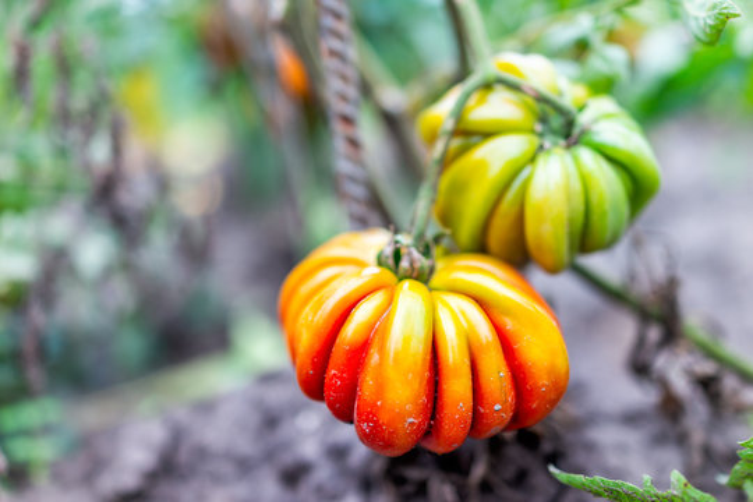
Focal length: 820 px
Input: Which is farther from the spot the photo was taken from, the ridged tomato lobe @ [398, 375] or the surface at [282, 402]?
Output: Looks like the surface at [282, 402].
Input: Which is farther from the spot the photo was taken from, the surface at [343, 119] or the tomato calyx @ [407, 258]?
Output: Looks like the surface at [343, 119].
Input: Which is farther from the spot the photo was taken from, the ripe orange red tomato @ [421, 346] or the surface at [568, 152]?
Output: Looks like the surface at [568, 152].
